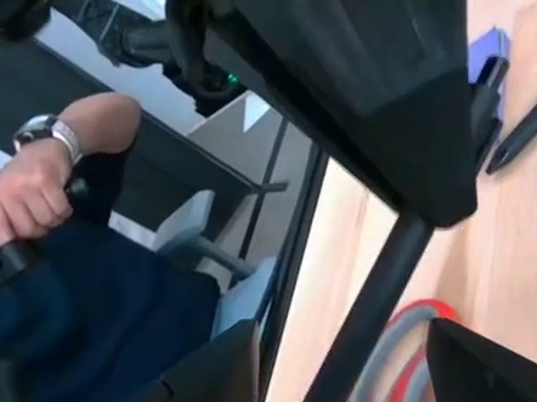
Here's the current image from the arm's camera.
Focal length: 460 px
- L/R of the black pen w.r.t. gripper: Right.
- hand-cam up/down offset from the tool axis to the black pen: Up 2.9 cm.
